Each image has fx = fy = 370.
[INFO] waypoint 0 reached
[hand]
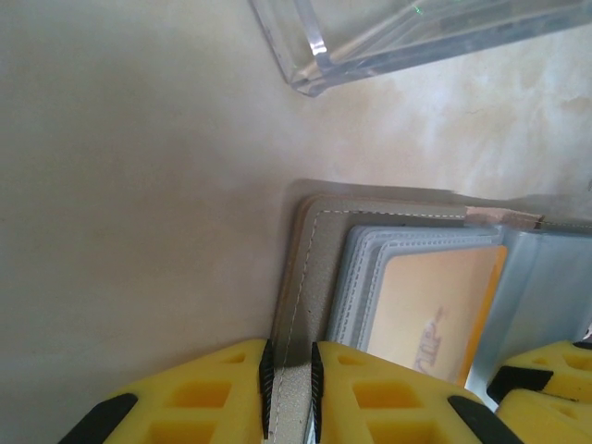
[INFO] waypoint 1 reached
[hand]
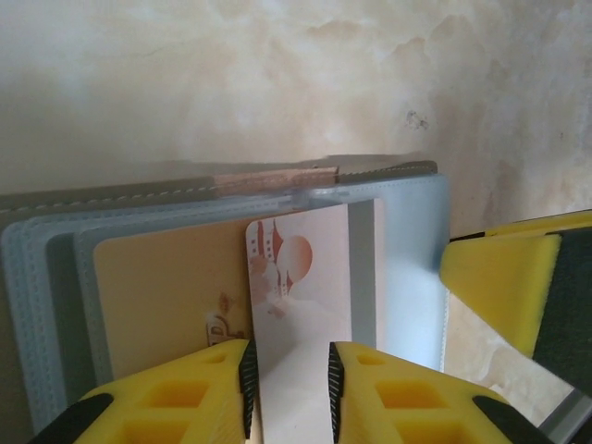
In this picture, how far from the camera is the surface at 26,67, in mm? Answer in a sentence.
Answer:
In this image, the depth of the surface at 26,67 is roughly 72 mm.
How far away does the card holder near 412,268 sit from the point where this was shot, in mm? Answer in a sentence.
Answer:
From the viewpoint of this photo, the card holder near 412,268 is 133 mm away.
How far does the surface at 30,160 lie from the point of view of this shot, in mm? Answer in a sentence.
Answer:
The distance from the camera to the surface at 30,160 is 74 mm.
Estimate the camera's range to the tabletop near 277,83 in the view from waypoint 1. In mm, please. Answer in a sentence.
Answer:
The camera's distance to the tabletop near 277,83 in the view from waypoint 1 comes out to 106 mm.
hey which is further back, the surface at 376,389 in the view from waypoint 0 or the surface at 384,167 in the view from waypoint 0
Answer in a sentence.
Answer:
Comparing how far the surface at 376,389 in the view from waypoint 0 and the surface at 384,167 in the view from waypoint 0 are from the camera, the farther is the surface at 384,167 in the view from waypoint 0.
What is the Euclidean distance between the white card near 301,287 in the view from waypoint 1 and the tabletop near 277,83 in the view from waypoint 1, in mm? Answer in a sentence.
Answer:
The tabletop near 277,83 in the view from waypoint 1 lies at a distance from the white card near 301,287 in the view from waypoint 1 of about 59 mm.
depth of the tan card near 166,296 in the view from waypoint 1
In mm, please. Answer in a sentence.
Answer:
The camera is separated from the tan card near 166,296 in the view from waypoint 1 by 82 mm.
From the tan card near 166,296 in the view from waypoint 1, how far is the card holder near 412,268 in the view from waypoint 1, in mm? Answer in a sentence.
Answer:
The tan card near 166,296 in the view from waypoint 1 and the card holder near 412,268 in the view from waypoint 1 are 89 mm apart.
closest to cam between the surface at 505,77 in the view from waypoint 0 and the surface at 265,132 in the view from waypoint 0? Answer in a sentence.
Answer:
Of the two, the surface at 505,77 in the view from waypoint 0 and the surface at 265,132 in the view from waypoint 0, the one nearest the camera is the surface at 265,132 in the view from waypoint 0.
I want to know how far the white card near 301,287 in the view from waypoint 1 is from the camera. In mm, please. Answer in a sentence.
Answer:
From the lens, the white card near 301,287 in the view from waypoint 1 is about 101 mm away.
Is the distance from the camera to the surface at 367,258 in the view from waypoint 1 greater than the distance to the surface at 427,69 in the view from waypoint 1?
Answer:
no
